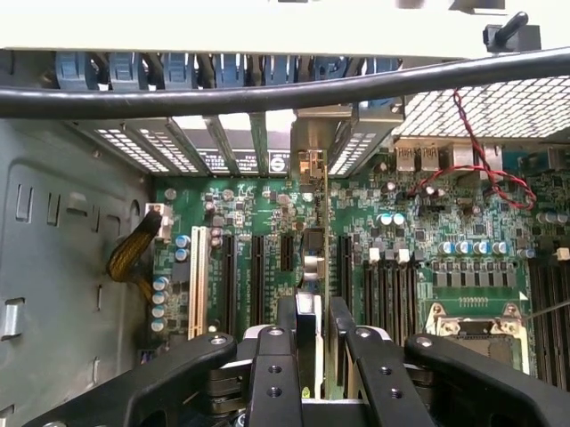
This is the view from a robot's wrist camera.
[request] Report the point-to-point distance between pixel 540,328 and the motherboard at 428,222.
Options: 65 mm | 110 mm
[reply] 110 mm
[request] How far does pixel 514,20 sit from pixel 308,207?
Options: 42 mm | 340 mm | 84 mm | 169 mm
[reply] 169 mm
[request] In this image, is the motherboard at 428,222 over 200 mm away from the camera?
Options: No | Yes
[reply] Yes
